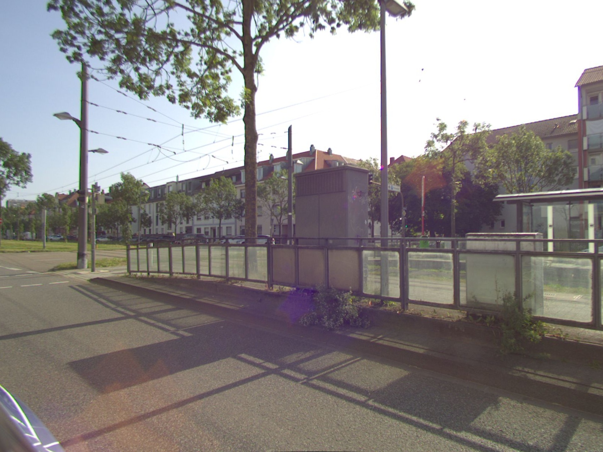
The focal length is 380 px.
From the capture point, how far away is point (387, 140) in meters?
5.41

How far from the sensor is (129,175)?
4432 cm

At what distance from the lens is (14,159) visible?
115 feet

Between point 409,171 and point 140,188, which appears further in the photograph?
point 140,188

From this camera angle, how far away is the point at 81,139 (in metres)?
16.3

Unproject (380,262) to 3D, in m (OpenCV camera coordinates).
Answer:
(1.14, 0.50, 5.31)

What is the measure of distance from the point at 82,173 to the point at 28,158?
89.3ft

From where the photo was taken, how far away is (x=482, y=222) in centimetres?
4297

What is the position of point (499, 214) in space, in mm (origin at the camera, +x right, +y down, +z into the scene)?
(20837, -1179, 38477)

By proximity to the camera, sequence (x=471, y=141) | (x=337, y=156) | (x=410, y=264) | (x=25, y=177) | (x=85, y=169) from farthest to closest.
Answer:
1. (x=337, y=156)
2. (x=25, y=177)
3. (x=471, y=141)
4. (x=85, y=169)
5. (x=410, y=264)

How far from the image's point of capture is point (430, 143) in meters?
16.0

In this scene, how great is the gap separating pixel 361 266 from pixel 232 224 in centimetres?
6103

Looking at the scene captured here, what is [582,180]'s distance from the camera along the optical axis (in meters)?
31.7

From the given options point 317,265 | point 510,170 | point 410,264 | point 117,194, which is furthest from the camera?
point 117,194

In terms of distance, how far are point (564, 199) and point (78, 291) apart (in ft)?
53.8

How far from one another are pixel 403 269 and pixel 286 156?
189 feet

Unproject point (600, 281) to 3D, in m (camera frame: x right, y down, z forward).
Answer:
(2.87, 0.52, 3.48)

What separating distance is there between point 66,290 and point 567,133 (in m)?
43.4

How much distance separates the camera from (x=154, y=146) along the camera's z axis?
18.6 m

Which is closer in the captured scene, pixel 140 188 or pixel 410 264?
pixel 410 264

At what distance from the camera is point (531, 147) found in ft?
80.0

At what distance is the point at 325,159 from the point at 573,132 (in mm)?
31924

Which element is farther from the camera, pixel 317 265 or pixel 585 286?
pixel 317 265
